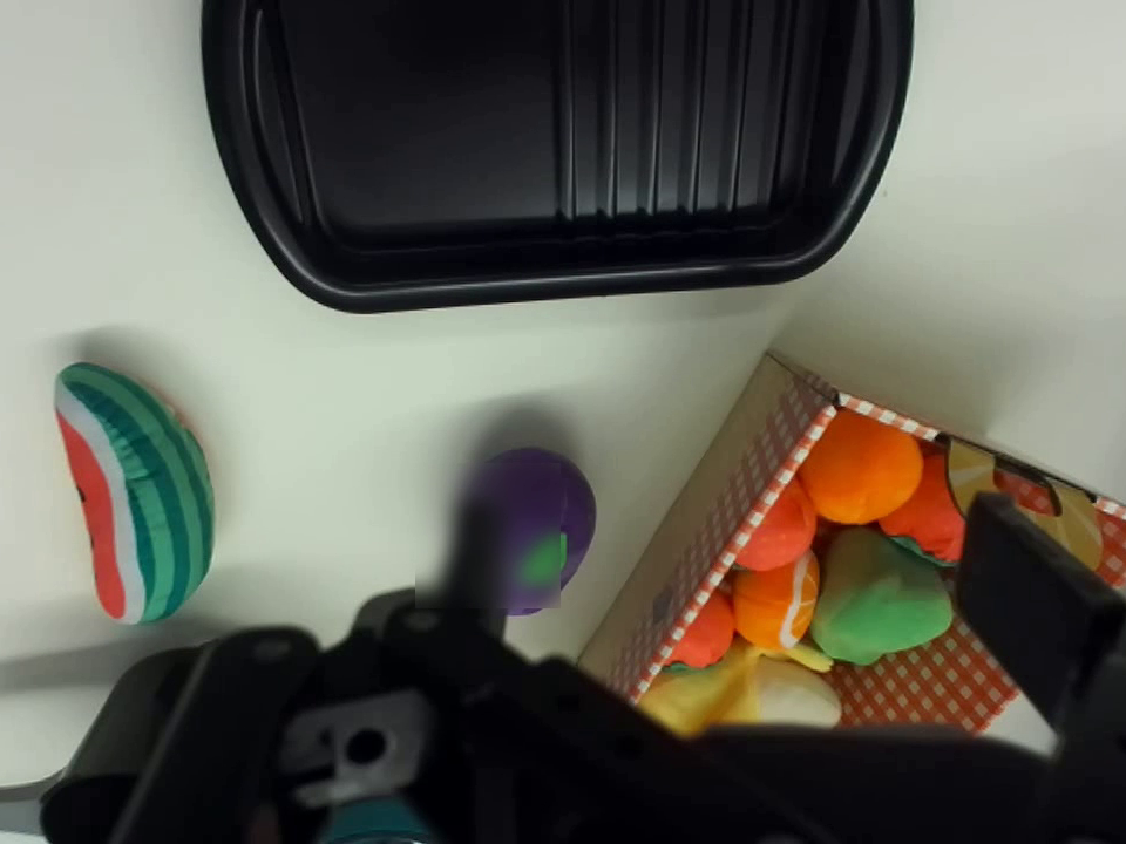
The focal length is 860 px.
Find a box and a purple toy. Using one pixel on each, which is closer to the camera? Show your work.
Box: at (937, 683), depth ≈ 44.4 cm
Purple toy: at (530, 484), depth ≈ 36.5 cm
Depths: 36.5 < 44.4
Answer: purple toy
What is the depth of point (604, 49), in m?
0.335
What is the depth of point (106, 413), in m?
0.357
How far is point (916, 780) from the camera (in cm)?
8.9
